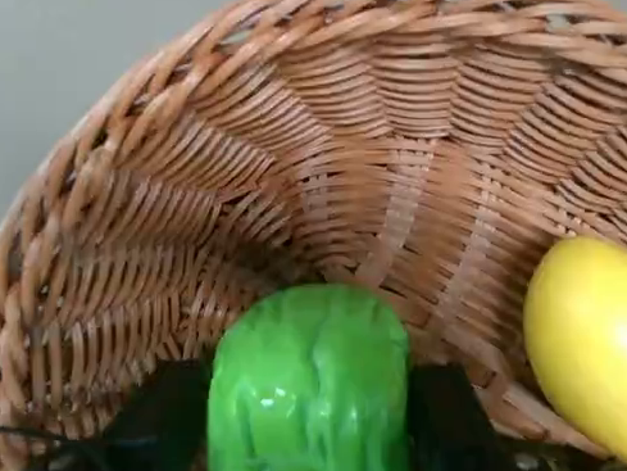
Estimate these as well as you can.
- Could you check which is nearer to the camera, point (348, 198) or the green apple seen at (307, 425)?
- The green apple seen at (307, 425), by the look of it.
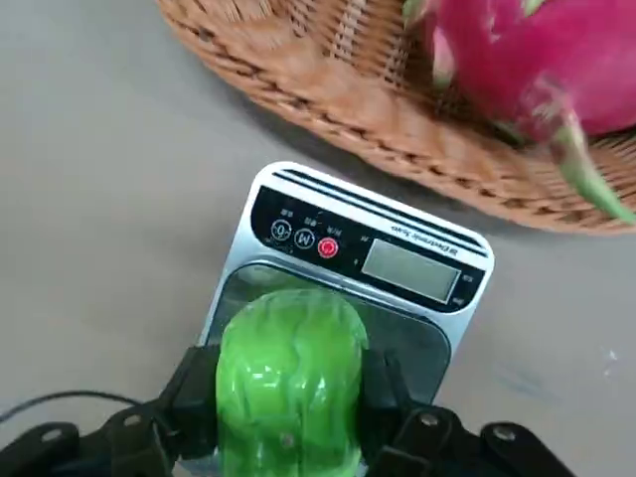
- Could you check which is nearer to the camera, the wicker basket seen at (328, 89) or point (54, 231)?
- The wicker basket seen at (328, 89), by the look of it.
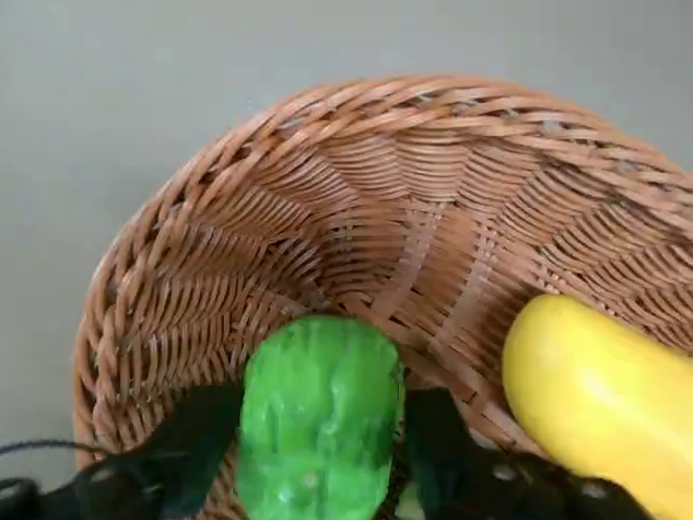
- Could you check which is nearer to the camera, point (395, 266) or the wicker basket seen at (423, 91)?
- The wicker basket seen at (423, 91), by the look of it.
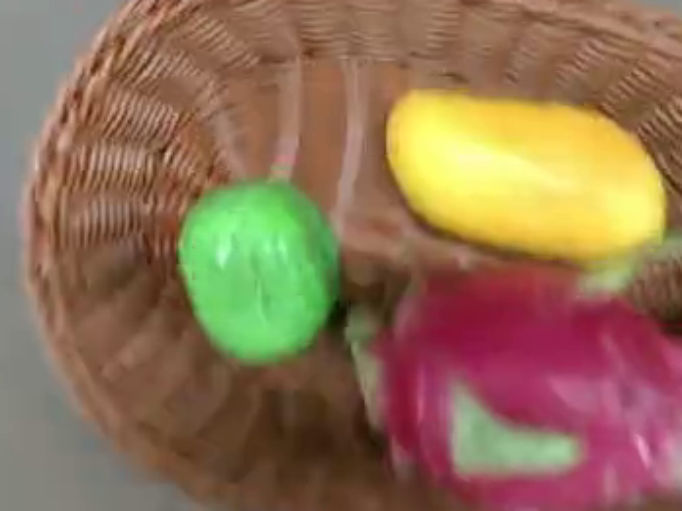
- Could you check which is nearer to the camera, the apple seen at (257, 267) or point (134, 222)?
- The apple seen at (257, 267), by the look of it.
